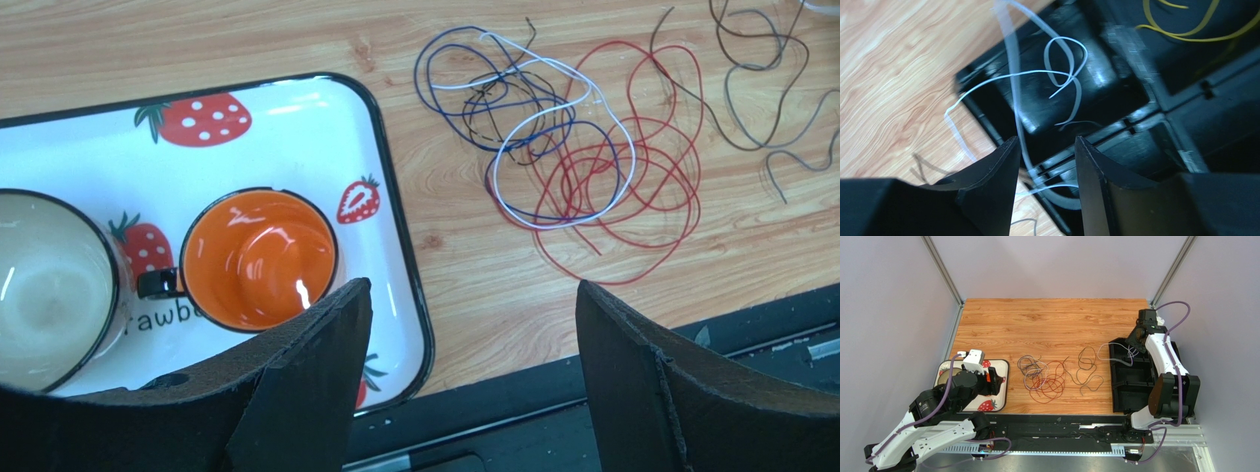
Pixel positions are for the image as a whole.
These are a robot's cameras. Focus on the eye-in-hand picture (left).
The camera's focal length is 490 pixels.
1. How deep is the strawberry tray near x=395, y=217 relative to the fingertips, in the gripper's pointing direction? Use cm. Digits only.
17.3
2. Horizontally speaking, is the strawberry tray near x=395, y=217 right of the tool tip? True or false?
false
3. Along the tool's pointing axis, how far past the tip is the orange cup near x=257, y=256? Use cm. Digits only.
12.5
